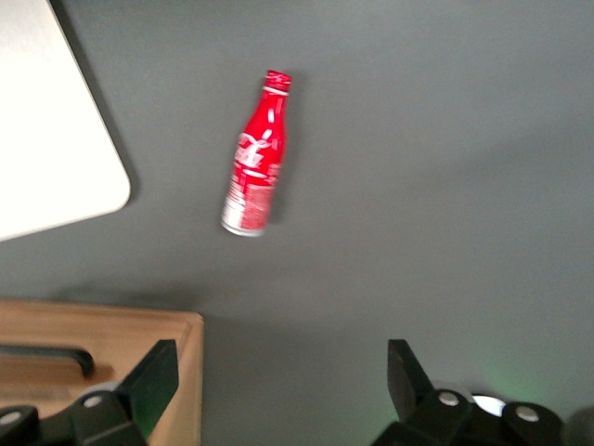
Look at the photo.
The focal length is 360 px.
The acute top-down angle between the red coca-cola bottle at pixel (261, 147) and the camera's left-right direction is 74°.
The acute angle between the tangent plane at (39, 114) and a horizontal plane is 1°.
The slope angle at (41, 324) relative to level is 89°.
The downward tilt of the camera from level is 68°.
